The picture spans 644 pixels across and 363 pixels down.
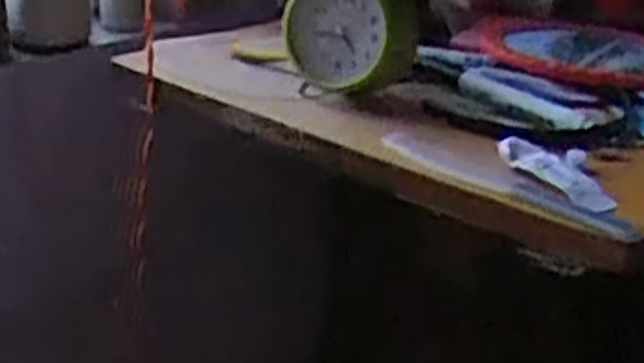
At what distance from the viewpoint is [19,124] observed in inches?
30.47

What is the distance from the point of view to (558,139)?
0.632 m

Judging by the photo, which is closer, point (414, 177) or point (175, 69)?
point (414, 177)

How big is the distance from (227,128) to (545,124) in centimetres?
21.9

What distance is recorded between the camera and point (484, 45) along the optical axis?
779 mm

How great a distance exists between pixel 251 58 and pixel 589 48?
0.254 m

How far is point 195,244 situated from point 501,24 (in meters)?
0.306

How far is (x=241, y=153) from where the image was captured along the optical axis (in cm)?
73.3

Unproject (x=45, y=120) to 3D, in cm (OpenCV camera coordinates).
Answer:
(-20.5, -4.5, 77.0)

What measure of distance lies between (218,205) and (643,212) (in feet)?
1.136

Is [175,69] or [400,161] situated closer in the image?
[400,161]

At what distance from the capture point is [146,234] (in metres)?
0.806

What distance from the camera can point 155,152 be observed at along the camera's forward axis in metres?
0.751

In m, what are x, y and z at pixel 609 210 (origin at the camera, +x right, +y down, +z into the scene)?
(0.158, 0.016, 0.562)

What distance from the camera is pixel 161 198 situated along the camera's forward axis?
0.778 m

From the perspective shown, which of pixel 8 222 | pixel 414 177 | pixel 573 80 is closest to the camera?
pixel 414 177

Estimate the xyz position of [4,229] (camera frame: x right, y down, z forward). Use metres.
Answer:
(-0.251, 0.038, 0.822)

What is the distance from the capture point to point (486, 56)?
753 millimetres

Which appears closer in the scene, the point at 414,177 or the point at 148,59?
the point at 414,177

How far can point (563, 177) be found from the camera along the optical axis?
1.898ft

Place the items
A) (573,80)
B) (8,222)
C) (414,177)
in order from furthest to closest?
(8,222) > (573,80) > (414,177)

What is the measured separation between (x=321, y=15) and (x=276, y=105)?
0.067m

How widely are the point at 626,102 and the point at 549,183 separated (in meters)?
0.148
